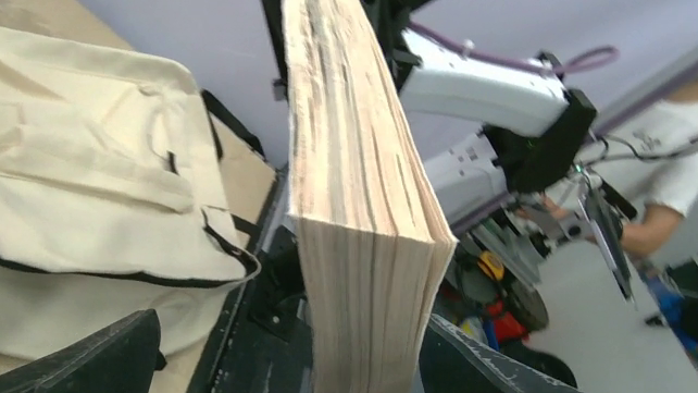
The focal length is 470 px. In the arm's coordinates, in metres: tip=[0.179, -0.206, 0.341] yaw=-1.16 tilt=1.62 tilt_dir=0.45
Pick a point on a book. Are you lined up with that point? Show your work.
Book: at (376, 241)
Going straight down, the gripper lands: below the image
Gap right in the image ≈ -0.025 m
Gap up in the image ≈ -0.028 m (as if seen from straight overhead; perspective puts the point's pixel above the landing spot)
Image right, in the arm's axes = (cos(yaw), sin(yaw)) = (cos(-1.16), sin(-1.16)) = (0.399, -0.917)
Image up, in the arm's axes = (-sin(yaw), cos(yaw)) = (0.917, 0.399)
Move = gap right · image right + gap up · image up = -0.025 · (0.399, -0.917) + (-0.028) · (0.917, 0.399) = (-0.036, 0.012) m
Goal = tip + move = (0.179, -0.206) + (-0.036, 0.012) = (0.143, -0.194) m
Length of the move = √((-0.036)² + 0.012²) = 0.038 m
Lined up (within 0.02 m)? 0.038 ≥ 0.02, so no
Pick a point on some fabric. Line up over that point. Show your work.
Fabric: at (34, 189)
Going straight down, the gripper lands: below the image
Gap right in the image ≈ -0.099 m
Gap up in the image ≈ 0.251 m
Image right, in the arm's axes = (cos(yaw), sin(yaw)) = (cos(-1.16), sin(-1.16)) = (0.399, -0.917)
Image up, in the arm's axes = (-sin(yaw), cos(yaw)) = (0.917, 0.399)
Move = gap right · image right + gap up · image up = -0.099 · (0.399, -0.917) + 0.251 · (0.917, 0.399) = (0.191, 0.191) m
Goal = tip + move = (0.179, -0.206) + (0.191, 0.191) = (0.370, -0.015) m
Length of the move = √(0.191² + 0.191²) = 0.270 m
Lined up already (within 0.02 m)? 0.270 ≥ 0.02, so no
